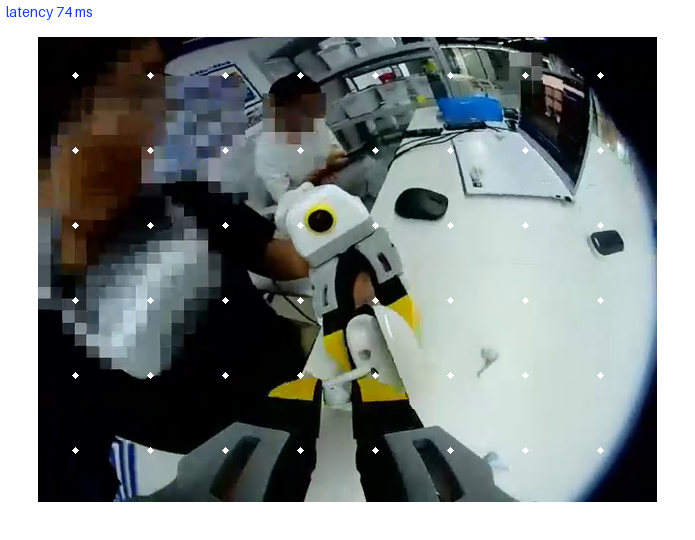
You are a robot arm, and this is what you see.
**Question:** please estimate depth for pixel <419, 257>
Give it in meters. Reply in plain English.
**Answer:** 0.281 metres or so.

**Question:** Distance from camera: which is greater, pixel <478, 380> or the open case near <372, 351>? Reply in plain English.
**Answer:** I'd go with pixel <478, 380>.

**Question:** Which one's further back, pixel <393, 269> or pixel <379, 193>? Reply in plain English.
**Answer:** Pixel <379, 193> is more distant.

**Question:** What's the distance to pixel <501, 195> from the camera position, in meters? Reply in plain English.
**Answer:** Looks like 0.257 metres.

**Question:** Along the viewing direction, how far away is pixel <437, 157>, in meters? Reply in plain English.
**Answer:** 0.406 metres, roughly.

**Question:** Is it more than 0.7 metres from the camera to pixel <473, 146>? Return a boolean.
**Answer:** False

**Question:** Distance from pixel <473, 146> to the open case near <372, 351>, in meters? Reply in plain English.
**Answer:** About 0.549 metres, straight-line.

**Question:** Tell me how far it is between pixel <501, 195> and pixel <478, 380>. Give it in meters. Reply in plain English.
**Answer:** approx 0.313 metres

